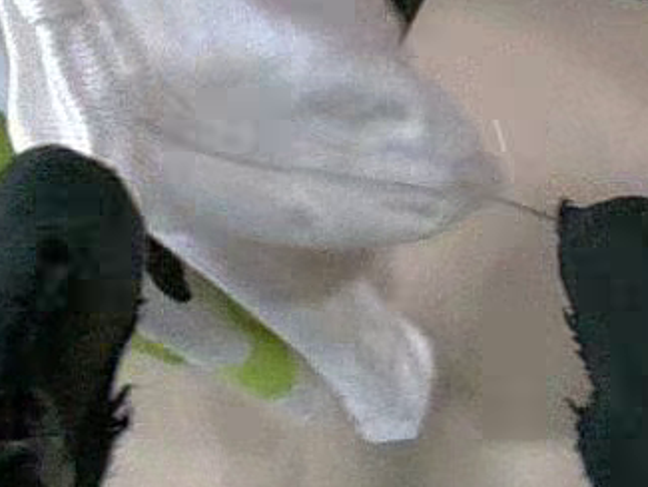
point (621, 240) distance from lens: 9.7 cm
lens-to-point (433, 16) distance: 94.4 cm
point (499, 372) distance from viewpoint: 77.3 cm
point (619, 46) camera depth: 85.2 cm
